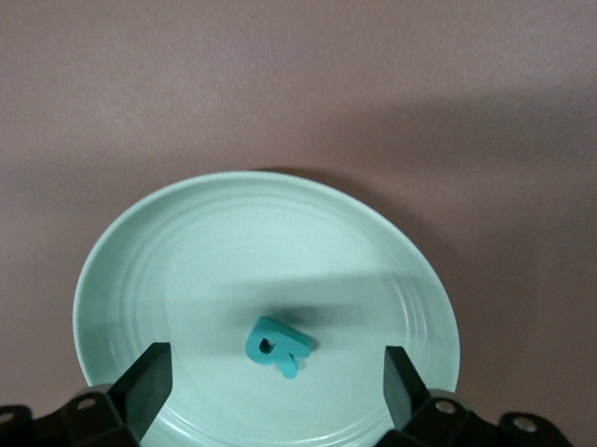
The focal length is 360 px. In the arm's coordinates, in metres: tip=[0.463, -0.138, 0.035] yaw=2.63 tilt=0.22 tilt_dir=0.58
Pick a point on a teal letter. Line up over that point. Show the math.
Teal letter: at (277, 345)
Going straight down, the gripper lands at: (289, 321)
Gap right in the picture: about -0.006 m
Gap up in the picture: about -0.011 m
Picture right, in the arm's axes = (cos(yaw), sin(yaw)) = (cos(2.63), sin(2.63)) = (-0.872, 0.490)
Picture up, in the arm's axes = (-sin(yaw), cos(yaw)) = (-0.490, -0.872)
Move = gap right * picture right + gap up * picture up = -0.006 * (-0.872, 0.490) + (-0.011) * (-0.490, -0.872) = (0.011, 0.007) m
New position = tip + move = (0.463, -0.138) + (0.011, 0.007) = (0.474, -0.131) m
Length of the move = sqrt(0.011^2 + 0.007^2) = 0.013 m
Lined up before the move (within 0.02 m)? 0.013 < 0.02, so yes
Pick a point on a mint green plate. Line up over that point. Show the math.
Mint green plate: at (141, 271)
Going straight down, the gripper lands at: (289, 321)
Gap right in the picture: about -0.081 m
Gap up in the picture: about 0.028 m
Picture right, in the arm's axes = (cos(yaw), sin(yaw)) = (cos(2.63), sin(2.63)) = (-0.872, 0.490)
Picture up, in the arm's axes = (-sin(yaw), cos(yaw)) = (-0.490, -0.872)
Move = gap right * picture right + gap up * picture up = -0.081 * (-0.872, 0.490) + 0.028 * (-0.490, -0.872) = (0.057, -0.064) m
New position = tip + move = (0.463, -0.138) + (0.057, -0.064) = (0.520, -0.202) m
Length of the move = sqrt(0.057^2 + (-0.064)^2) = 0.086 m
Lined up before the move (within 0.02 m)? 0.086 >= 0.02, so no
